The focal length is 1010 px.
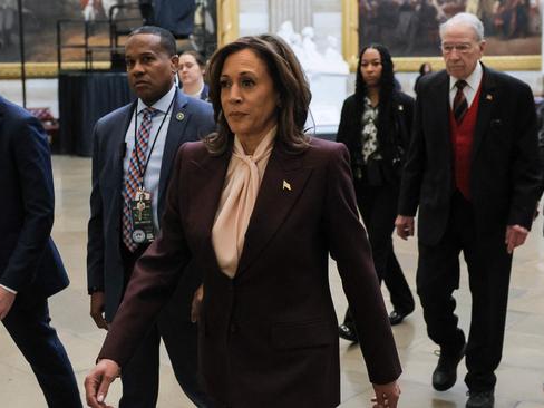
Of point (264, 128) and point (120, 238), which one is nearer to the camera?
point (264, 128)

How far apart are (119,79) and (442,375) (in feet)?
50.0

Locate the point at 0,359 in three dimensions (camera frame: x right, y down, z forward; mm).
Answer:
(-1571, 900, 5830)

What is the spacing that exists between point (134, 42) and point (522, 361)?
3137mm

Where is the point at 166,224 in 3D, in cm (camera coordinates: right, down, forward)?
(-30, 6, 285)

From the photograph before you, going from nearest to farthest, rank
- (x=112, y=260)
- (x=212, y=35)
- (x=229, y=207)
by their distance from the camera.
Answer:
(x=229, y=207), (x=112, y=260), (x=212, y=35)

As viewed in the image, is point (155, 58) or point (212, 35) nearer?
point (155, 58)

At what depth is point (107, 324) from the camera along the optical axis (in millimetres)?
4005

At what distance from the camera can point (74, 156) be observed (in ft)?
65.8

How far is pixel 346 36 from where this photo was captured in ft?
78.0

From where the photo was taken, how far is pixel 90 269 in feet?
13.0

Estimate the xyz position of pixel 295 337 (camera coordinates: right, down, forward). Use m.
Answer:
(0.06, 0.35, 2.65)

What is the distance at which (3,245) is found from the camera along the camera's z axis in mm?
3872

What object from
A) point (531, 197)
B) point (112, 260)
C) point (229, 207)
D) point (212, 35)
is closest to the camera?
point (229, 207)

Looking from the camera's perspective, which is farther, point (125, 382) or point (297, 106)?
point (125, 382)

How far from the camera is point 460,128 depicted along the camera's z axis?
4899 mm

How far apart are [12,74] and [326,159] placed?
20.5 m

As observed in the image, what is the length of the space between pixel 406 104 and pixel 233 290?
12.7 ft

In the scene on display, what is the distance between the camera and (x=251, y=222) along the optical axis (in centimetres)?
263

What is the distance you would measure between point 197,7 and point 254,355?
65.4 ft

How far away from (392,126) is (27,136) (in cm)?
294

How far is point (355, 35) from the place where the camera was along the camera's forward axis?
23848mm

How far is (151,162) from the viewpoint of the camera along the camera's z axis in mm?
3825
